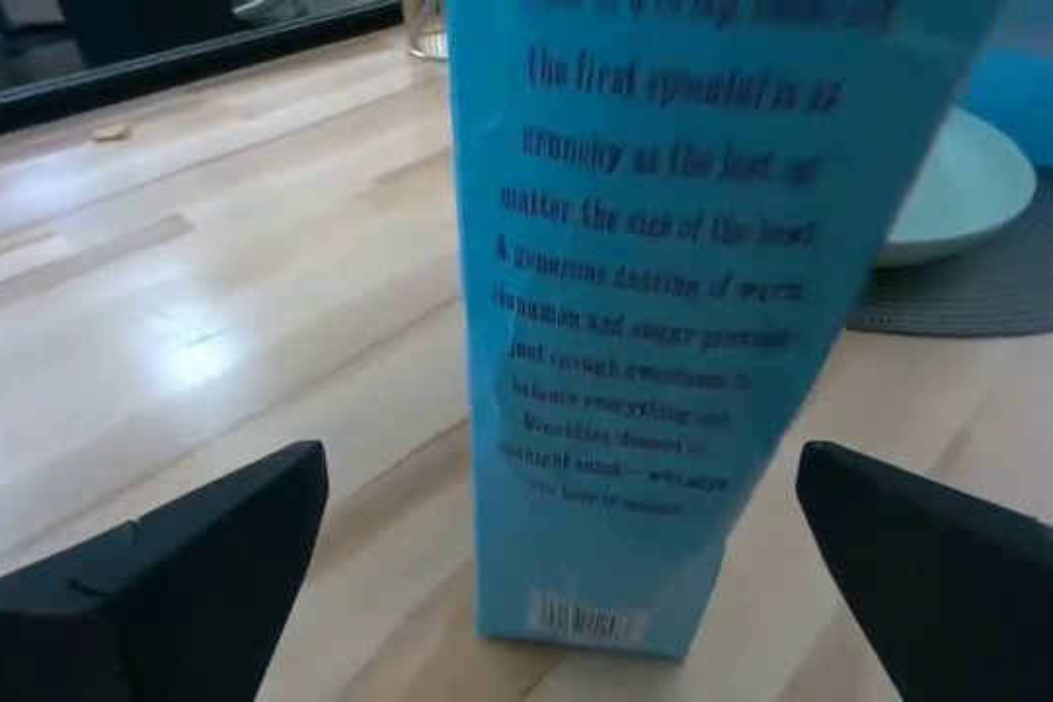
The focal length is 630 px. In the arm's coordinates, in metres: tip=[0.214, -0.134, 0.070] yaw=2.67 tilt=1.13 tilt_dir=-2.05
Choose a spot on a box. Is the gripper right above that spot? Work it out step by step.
Box: pixel (662, 334)
Where the gripper would land: (566, 467)
Offset right in the picture ≈ 0.011 m
Offset up in the picture ≈ 0.001 m
Picture right, in the arm's axes = (cos(yaw), sin(yaw)) = (cos(2.67), sin(2.67)) = (-0.891, 0.454)
Picture up, in the arm's axes = (-sin(yaw), cos(yaw)) = (-0.454, -0.891)
Move = offset right × picture right + offset up × picture up = 0.011 × (-0.891, 0.454) + 0.001 × (-0.454, -0.891) = (-0.010, 0.004) m
New position = tip + move = (0.214, -0.134) + (-0.010, 0.004) = (0.204, -0.130) m
Distance to move = √((-0.010)² + 0.004²) = 0.011 m
Lined up (within 0.02 m)? 0.011 < 0.02, so yes
